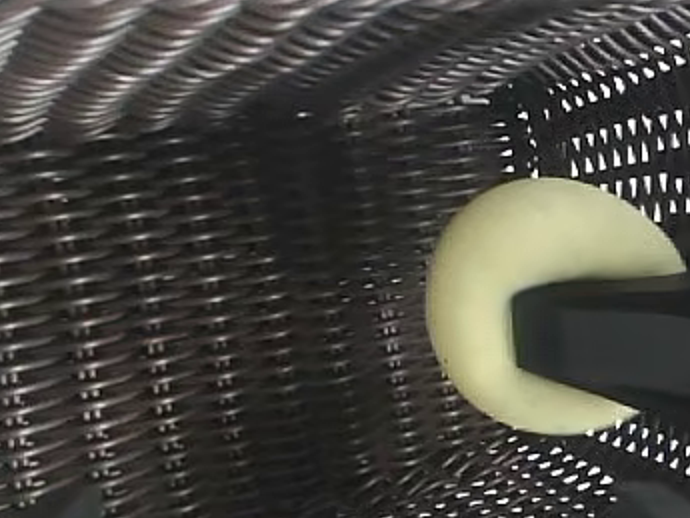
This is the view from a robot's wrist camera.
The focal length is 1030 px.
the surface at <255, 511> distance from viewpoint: 298 mm.
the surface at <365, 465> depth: 320 mm.
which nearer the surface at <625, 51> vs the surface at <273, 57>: The surface at <273, 57>.
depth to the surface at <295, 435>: 305 mm.
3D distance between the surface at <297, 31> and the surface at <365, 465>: 149 mm.
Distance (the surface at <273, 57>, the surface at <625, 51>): 130 mm.
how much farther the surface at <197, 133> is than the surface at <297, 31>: 61 mm.
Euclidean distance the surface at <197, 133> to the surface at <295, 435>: 92 mm.
